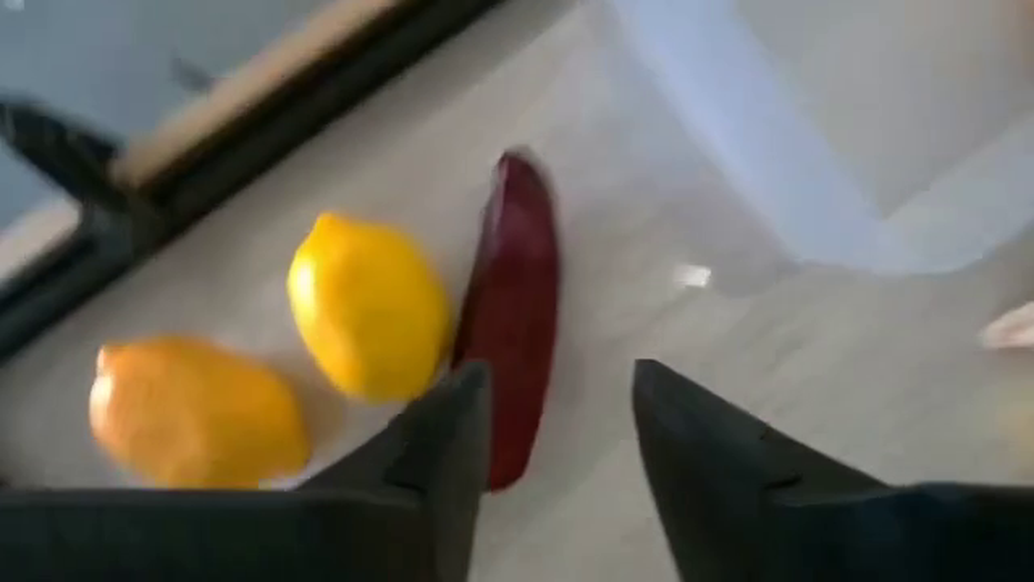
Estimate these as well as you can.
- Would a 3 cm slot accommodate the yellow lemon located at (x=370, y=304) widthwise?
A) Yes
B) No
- B
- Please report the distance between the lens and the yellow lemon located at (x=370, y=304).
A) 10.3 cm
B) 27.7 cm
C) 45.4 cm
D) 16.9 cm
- D
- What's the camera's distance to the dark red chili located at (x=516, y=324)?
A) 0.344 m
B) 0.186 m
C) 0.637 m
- B
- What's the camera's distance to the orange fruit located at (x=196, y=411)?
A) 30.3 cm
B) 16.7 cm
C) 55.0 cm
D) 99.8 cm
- B
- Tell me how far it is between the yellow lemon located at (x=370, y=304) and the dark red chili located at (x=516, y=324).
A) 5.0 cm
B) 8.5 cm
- A
